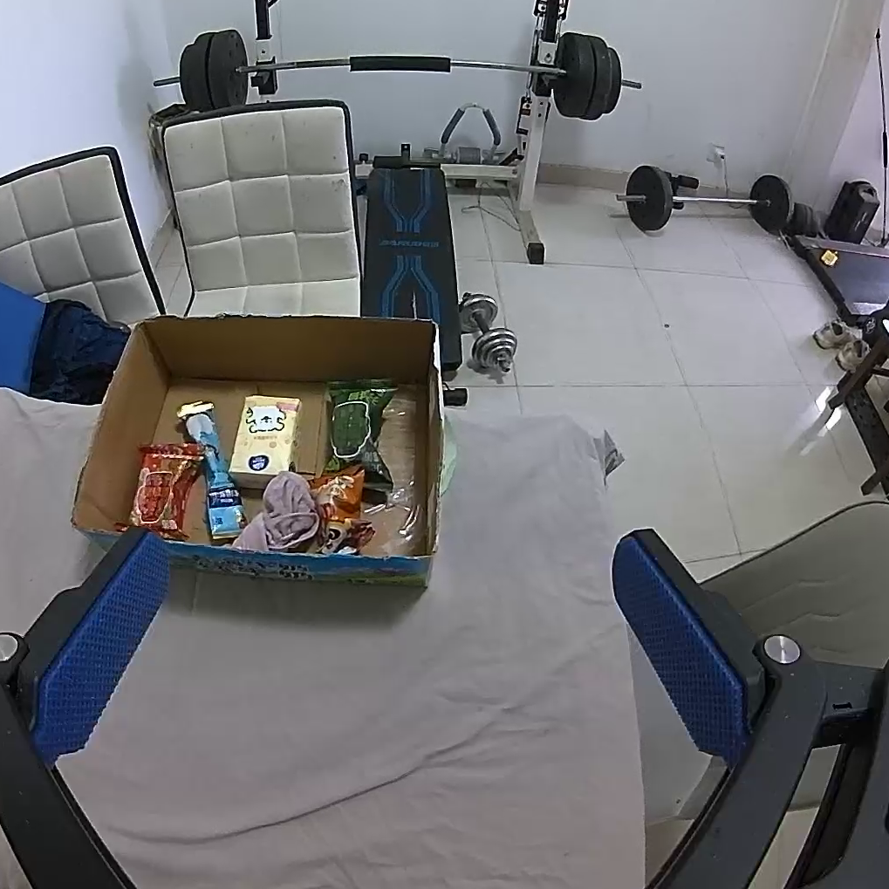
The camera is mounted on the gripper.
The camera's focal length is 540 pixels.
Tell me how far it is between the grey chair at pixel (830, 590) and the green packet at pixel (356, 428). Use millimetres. Just about 638 millimetres.
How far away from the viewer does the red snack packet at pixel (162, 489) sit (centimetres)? About 51.7 centimetres.
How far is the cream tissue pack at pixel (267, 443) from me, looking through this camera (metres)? About 0.537 metres from the camera.
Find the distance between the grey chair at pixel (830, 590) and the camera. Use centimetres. Depth: 47.5 centimetres.
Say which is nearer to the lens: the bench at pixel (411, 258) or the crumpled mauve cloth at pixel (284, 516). The crumpled mauve cloth is closer.
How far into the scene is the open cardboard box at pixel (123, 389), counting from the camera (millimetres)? That's 528 millimetres.
